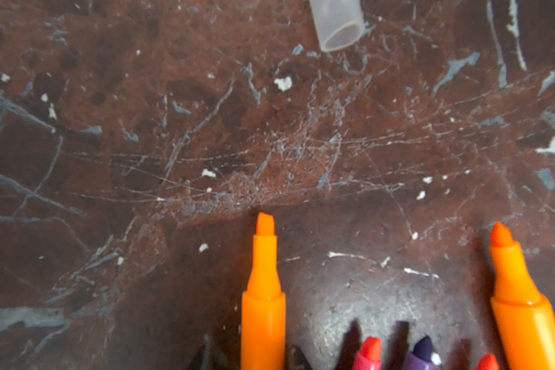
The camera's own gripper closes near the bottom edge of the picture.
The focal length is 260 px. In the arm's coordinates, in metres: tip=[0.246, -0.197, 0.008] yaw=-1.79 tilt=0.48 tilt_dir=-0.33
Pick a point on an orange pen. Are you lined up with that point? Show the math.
Orange pen: pixel (263, 301)
Where the gripper would land: (250, 359)
Error right in the picture ≈ 0.004 m
Error up in the picture ≈ 0.022 m
Picture right, in the arm's axes = (cos(yaw), sin(yaw)) = (cos(-1.79), sin(-1.79)) = (-0.217, -0.976)
Picture up, in the arm's axes = (-sin(yaw), cos(yaw)) = (0.976, -0.217)
Move = error right · picture right + error up · picture up = 0.004 · (-0.217, -0.976) + 0.022 · (0.976, -0.217) = (0.021, -0.009) m
Goal = tip + move = (0.246, -0.197) + (0.021, -0.009) = (0.267, -0.206) m
Distance to move = √(0.021² + (-0.009)²) = 0.023 m
Lined up (within 0.02 m)? 0.023 ≥ 0.02, so no
